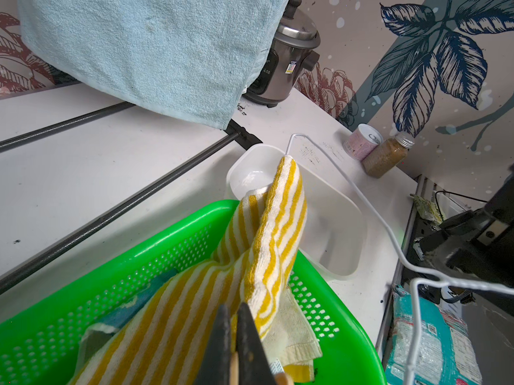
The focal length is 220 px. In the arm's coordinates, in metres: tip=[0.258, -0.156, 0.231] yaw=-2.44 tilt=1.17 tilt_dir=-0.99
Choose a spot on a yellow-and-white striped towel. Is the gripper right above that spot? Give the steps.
Yellow-and-white striped towel: pixel (154, 352)
Spot straight below the gripper: (199, 338)
Gap right in the image ≈ -0.031 m
Gap up in the image ≈ -0.007 m
Image right, in the arm's axes = (cos(yaw), sin(yaw)) = (cos(-2.44), sin(-2.44)) = (-0.764, -0.645)
Image up, in the arm's axes = (-sin(yaw), cos(yaw)) = (0.645, -0.764)
Move = gap right × image right + gap up × image up = -0.031 × (-0.764, -0.645) + (-0.007) × (0.645, -0.764) = (0.019, 0.025) m
New position = tip + move = (0.258, -0.156) + (0.019, 0.025) = (0.277, -0.131) m
Distance to move = √(0.019² + 0.025²) = 0.031 m
Lined up (within 0.02 m)? 0.031 ≥ 0.02, so no
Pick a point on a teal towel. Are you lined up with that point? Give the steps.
Teal towel: pixel (176, 57)
Spot straight below the gripper: (199, 338)
Gap right in the image ≈ -0.073 m
Gap up in the image ≈ 0.331 m
Image right, in the arm's axes = (cos(yaw), sin(yaw)) = (cos(-2.44), sin(-2.44)) = (-0.764, -0.645)
Image up, in the arm's axes = (-sin(yaw), cos(yaw)) = (0.645, -0.764)
Move = gap right × image right + gap up × image up = -0.073 × (-0.764, -0.645) + 0.331 × (0.645, -0.764) = (0.269, -0.206) m
New position = tip + move = (0.258, -0.156) + (0.269, -0.206) = (0.527, -0.362) m
Distance to move = √(0.269² + (-0.206)²) = 0.339 m
Lined up (within 0.02 m)? 0.339 ≥ 0.02, so no
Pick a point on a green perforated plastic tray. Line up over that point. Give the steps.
Green perforated plastic tray: pixel (25, 353)
Spot straight below the gripper: (199, 338)
Gap right in the image ≈ -0.131 m
Gap up in the image ≈ -0.007 m
Image right, in the arm's axes = (cos(yaw), sin(yaw)) = (cos(-2.44), sin(-2.44)) = (-0.764, -0.645)
Image up, in the arm's axes = (-sin(yaw), cos(yaw)) = (0.645, -0.764)
Move = gap right × image right + gap up × image up = -0.131 × (-0.764, -0.645) + (-0.007) × (0.645, -0.764) = (0.096, 0.090) m
New position = tip + move = (0.258, -0.156) + (0.096, 0.090) = (0.354, -0.066) m
Distance to move = √(0.096² + 0.090²) = 0.132 m
Lined up already (within 0.02 m)? 0.132 ≥ 0.02, so no
